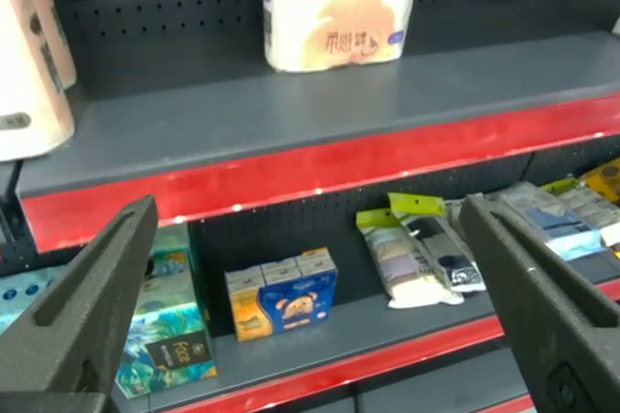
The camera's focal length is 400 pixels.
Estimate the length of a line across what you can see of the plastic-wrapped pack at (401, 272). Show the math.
Actual size ≈ 22.2 cm
Opposite edges: (356, 218), (428, 304)
Size in pixels = sqrt((428 - 356)^2 + (304 - 218)^2) = 112 px
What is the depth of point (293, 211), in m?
0.786
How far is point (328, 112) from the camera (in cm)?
36.0
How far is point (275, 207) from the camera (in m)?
0.765
